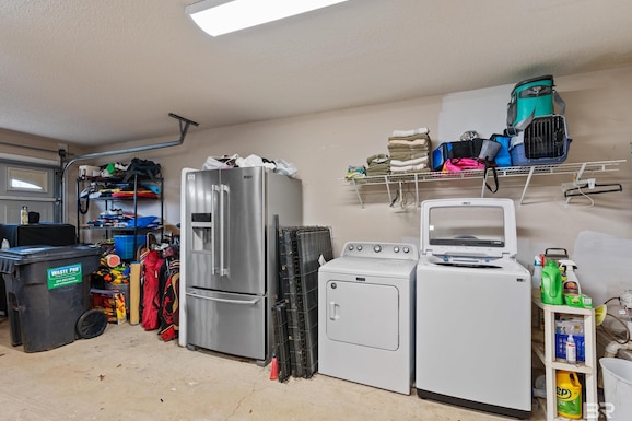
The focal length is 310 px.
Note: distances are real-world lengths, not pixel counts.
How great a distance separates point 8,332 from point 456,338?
451 centimetres

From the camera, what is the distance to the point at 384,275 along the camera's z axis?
2.26 metres

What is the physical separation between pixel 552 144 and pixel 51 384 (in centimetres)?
403

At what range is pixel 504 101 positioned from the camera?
2.71 m

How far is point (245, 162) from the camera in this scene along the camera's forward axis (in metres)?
2.98

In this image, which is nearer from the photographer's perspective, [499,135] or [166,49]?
[166,49]

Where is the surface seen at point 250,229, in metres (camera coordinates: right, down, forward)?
(-0.58, 0.17, 2.70)

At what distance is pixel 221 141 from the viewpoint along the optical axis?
3.90 metres

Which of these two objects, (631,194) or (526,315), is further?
(631,194)

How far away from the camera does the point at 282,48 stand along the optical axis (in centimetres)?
212

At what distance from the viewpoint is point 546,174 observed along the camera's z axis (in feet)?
8.33

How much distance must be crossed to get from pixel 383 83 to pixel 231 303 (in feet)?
7.70

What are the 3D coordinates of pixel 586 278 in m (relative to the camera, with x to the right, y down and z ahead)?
(2.10, 0.53, 2.46)

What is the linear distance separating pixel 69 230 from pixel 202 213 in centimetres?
246

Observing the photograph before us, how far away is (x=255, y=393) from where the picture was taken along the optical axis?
2209 mm

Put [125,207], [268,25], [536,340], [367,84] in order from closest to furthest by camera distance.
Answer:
[268,25], [536,340], [367,84], [125,207]

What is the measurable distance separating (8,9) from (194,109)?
1.69 meters

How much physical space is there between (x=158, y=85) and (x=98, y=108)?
106 centimetres

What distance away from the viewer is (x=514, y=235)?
2322 millimetres

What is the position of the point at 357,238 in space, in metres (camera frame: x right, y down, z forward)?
(0.42, 0.29, 3.17)

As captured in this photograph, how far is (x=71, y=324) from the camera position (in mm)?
2994

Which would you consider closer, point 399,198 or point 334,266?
point 334,266

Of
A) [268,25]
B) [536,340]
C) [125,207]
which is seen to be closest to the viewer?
[268,25]
